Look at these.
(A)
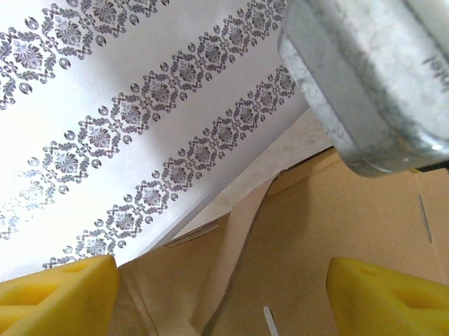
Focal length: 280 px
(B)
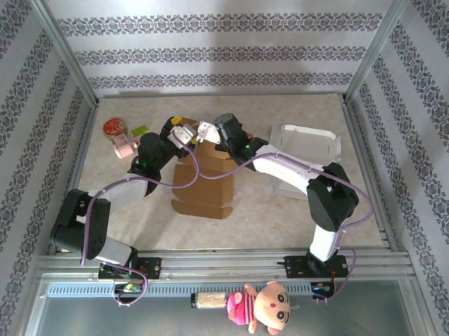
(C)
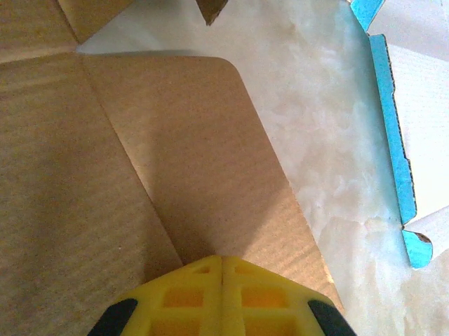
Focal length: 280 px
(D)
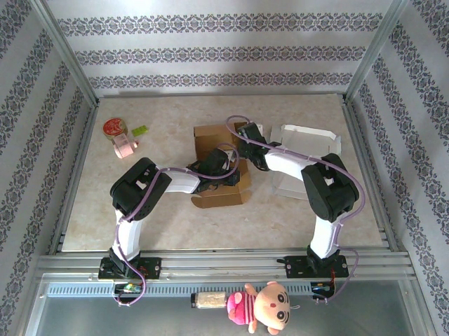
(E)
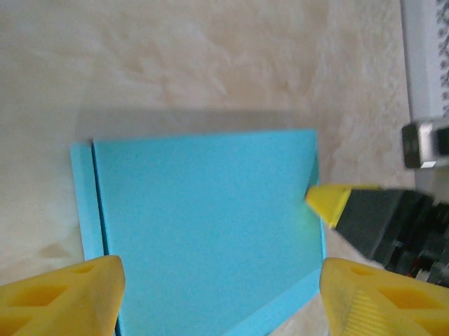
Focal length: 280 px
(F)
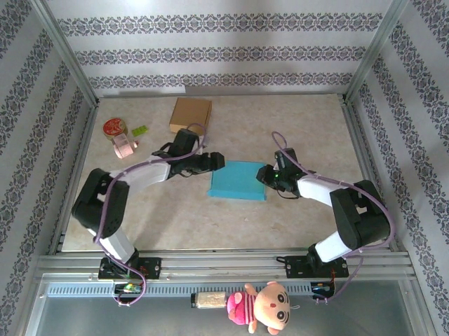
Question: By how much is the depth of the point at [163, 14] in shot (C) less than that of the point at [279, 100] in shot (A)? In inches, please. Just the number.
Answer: 18.6

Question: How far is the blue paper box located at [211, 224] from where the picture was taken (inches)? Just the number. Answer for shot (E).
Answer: 7.0

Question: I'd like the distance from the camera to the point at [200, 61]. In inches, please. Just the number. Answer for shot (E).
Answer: 8.1

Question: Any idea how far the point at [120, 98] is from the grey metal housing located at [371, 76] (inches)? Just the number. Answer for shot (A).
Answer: 16.9

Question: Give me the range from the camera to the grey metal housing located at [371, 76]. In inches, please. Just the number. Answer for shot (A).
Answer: 1.7

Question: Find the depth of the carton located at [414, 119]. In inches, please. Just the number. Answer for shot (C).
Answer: 8.5

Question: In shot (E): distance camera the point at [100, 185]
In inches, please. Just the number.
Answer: 5.4

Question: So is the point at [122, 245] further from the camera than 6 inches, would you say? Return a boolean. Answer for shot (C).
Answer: false

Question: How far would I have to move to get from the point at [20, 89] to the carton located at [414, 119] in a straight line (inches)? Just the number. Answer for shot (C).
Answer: 9.9

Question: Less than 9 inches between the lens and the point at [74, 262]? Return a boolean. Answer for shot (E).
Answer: true

